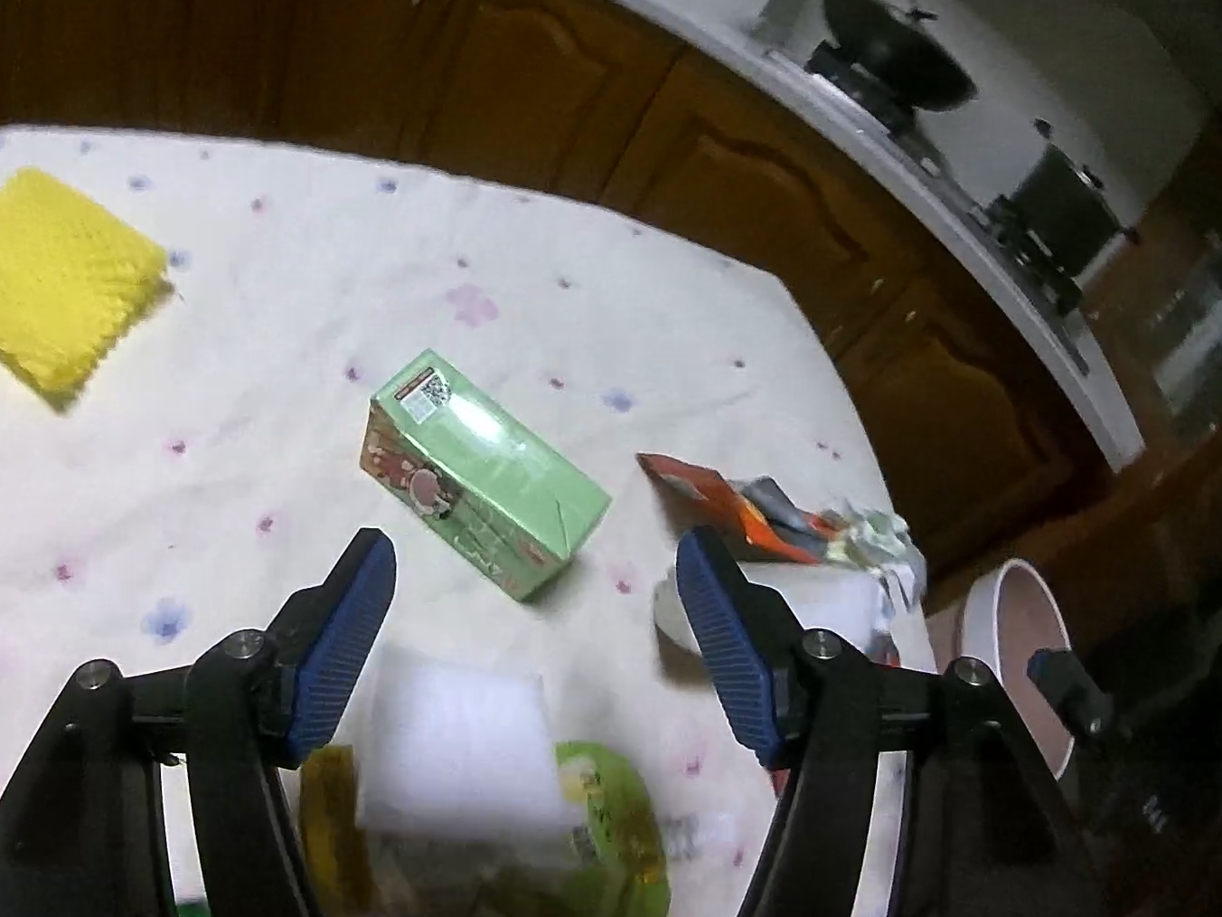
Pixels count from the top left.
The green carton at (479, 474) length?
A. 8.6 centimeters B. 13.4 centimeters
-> A. 8.6 centimeters
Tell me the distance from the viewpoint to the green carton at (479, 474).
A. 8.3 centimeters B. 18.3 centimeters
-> B. 18.3 centimeters
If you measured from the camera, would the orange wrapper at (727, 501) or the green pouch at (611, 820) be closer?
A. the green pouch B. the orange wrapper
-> A. the green pouch
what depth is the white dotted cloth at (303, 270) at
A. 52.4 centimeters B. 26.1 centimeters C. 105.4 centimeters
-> B. 26.1 centimeters
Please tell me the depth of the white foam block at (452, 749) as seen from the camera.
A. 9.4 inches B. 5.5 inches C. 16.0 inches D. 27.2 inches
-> B. 5.5 inches
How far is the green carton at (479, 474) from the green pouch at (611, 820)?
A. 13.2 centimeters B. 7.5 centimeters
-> A. 13.2 centimeters
